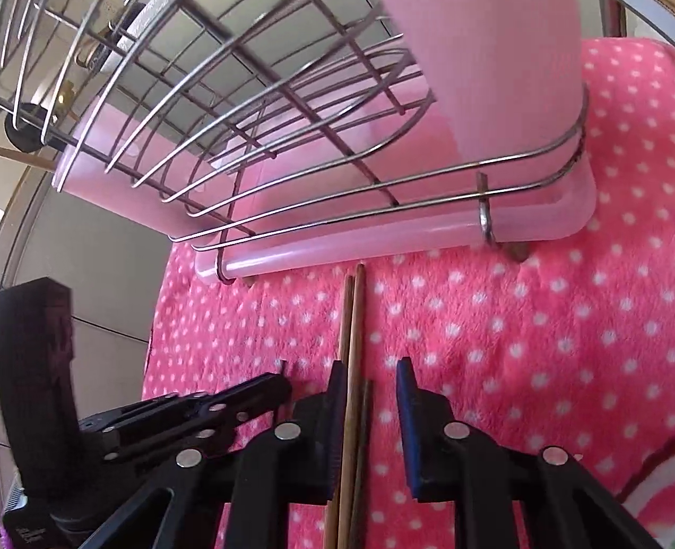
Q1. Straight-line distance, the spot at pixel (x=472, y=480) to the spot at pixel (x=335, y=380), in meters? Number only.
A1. 0.056

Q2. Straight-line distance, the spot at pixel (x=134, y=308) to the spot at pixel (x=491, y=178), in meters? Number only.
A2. 0.934

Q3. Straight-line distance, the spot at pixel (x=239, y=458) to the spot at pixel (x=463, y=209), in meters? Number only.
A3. 0.118

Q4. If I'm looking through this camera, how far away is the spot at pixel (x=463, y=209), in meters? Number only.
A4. 0.124

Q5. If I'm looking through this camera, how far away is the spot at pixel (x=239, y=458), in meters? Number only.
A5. 0.070

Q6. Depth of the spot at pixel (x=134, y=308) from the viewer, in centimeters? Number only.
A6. 78.8

